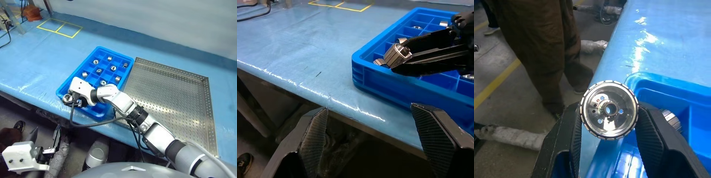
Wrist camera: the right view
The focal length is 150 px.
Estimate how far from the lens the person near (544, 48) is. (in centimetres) 58.4 centimeters.
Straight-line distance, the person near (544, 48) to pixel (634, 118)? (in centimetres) 57.1 centimeters.
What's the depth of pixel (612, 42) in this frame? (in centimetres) 32.0 centimeters.
